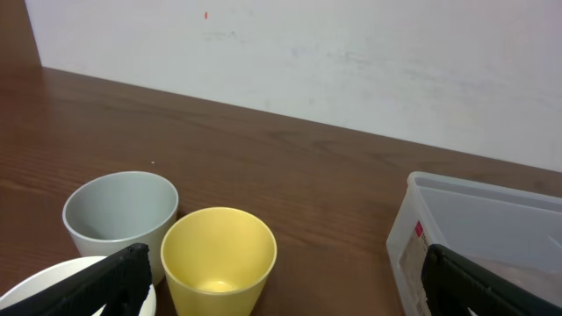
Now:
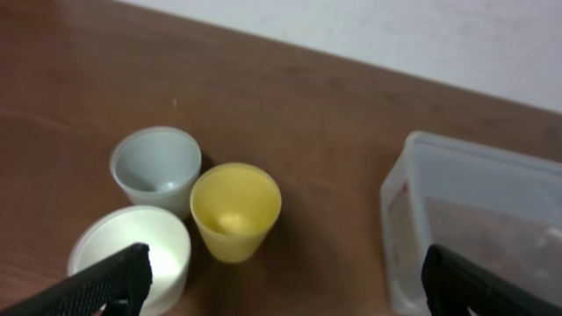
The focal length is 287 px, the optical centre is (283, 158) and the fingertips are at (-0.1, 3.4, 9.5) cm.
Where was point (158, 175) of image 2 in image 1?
[121, 224]
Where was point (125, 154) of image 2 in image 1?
[83, 195]
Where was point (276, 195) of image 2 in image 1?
[270, 240]
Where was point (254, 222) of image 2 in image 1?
[241, 279]
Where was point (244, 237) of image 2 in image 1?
[230, 293]
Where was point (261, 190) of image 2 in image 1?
[252, 235]
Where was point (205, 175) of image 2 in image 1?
[183, 218]
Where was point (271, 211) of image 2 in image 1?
[264, 259]
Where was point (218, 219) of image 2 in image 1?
[196, 280]
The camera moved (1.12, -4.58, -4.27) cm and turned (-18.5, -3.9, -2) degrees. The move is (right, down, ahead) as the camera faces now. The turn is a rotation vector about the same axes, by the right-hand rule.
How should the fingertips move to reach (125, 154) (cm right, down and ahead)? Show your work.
In image 1: (83, 195)
Lens distortion: small
Corrected for the turn = (83, 195) rotated by (18.5, 3.9, 2) degrees = (109, 95)
Parallax in y = 95 - 154 = -59 px
Pixels from centre = 95 - 158 = -63 px
Depth = (focal length · move down - pixels from centre · move ahead) / parallax = (287 · (-4.58) - (-63) · (-4.27)) / (-59) = (-1314.46 - 269.01) / (-59) = -1583.47 / (-59) = 26.8 cm
Right of the camera = (x - centre x) · depth / focal length = (125 - 283) · 26.8 / 287 = -14.8 cm
Down from the camera = (y - centre y) · depth / focal length = (154 - 158) · 26.8 / 287 = -0.4 cm
From the fingertips = (right, down, depth) - fingertips = (-14.8, -0.4, 26.8) - (-0.1, 3.4, 9.5) = (-14.7, -3.8, 17.3) cm
Between the fingers? no
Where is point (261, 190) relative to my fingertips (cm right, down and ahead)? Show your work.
In image 1: (252, 235)
Lens distortion: small
Corrected for the turn = (252, 235) rotated by (18.5, 3.9, 2) degrees = (272, 140)
Parallax in y = 140 - 190 = -50 px
Pixels from centre = 140 - 158 = -18 px
Depth = (focal length · move down - pixels from centre · move ahead) / parallax = (287 · (-4.58) - (-18) · (-4.27)) / (-50) = (-1314.46 - 76.86) / (-50) = -1391.32 / (-50) = 27.8 cm
Right of the camera = (x - centre x) · depth / focal length = (261 - 283) · 27.8 / 287 = -2.1 cm
Down from the camera = (y - centre y) · depth / focal length = (190 - 158) · 27.8 / 287 = 3.1 cm
From the fingertips = (right, down, depth) - fingertips = (-2.1, 3.1, 27.8) - (-0.1, 3.4, 9.5) = (-2.0, -0.3, 18.3) cm
Between the fingers? no
